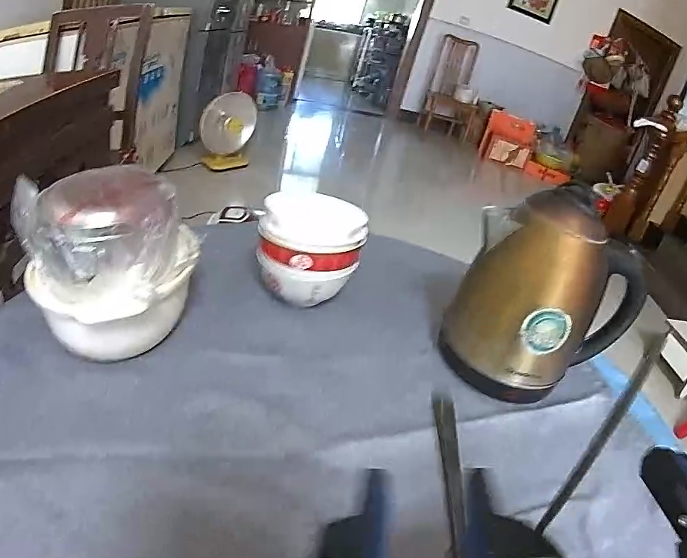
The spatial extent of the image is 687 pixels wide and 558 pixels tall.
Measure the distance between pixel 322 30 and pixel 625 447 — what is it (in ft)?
15.54

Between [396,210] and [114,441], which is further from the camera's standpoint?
[396,210]

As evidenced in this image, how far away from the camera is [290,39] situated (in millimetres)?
3994

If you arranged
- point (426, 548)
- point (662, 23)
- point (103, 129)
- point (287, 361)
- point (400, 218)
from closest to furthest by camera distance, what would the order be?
1. point (426, 548)
2. point (287, 361)
3. point (103, 129)
4. point (400, 218)
5. point (662, 23)

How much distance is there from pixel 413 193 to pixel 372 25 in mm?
2554

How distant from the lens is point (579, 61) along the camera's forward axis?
13.130 feet

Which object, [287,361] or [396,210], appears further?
[396,210]

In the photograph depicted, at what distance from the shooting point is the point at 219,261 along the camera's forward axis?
0.59 metres

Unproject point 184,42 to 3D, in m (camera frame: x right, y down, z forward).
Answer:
(-0.895, -1.302, 2.148)

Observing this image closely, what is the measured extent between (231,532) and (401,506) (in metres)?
0.14

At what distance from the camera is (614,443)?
0.43 metres

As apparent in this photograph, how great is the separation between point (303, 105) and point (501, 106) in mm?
1964

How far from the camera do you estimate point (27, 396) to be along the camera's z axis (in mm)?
357

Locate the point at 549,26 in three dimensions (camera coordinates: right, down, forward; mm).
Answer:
(1903, -2686, 3834)

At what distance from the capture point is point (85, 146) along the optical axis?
2.275 feet

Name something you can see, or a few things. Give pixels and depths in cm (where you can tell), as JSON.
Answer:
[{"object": "slim dark metal utensil handle", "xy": [450, 488]}, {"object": "grey tablecloth", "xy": [124, 466], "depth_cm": 32.5}]

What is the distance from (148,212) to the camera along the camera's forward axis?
0.37m

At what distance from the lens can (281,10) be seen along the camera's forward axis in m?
3.84
